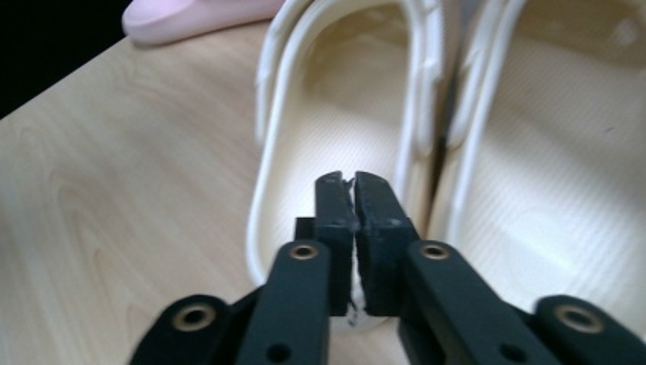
For this image, is the surface at column 160, row 218 less than 0.4 m away from the camera? Yes
For this image, determine the depth of the surface at column 92, row 46. (Unit: metres) 0.416 m
Which of these is closer to the viewer: the surface at column 465, row 289 or the surface at column 78, row 64? The surface at column 465, row 289
Guess how far the surface at column 227, row 158 is from the lens. (Unit: metres) 0.260 m
